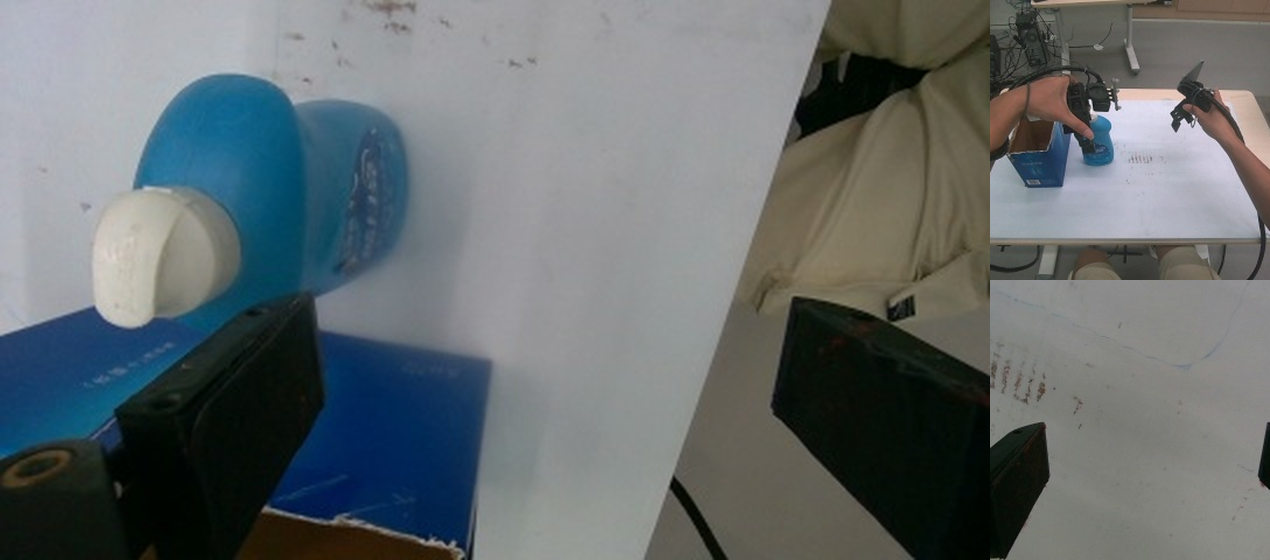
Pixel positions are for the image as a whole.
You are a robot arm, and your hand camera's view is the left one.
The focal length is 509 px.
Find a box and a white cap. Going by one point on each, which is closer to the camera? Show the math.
Box: at (386, 443), depth ≈ 21.7 cm
White cap: at (158, 257), depth ≈ 13.0 cm
Compare the depths: 13.0 < 21.7
Closer to the camera: white cap
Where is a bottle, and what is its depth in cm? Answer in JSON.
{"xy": [304, 187], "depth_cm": 16.7}
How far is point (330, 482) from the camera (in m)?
0.190
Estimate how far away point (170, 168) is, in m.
0.151
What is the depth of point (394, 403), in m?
0.253
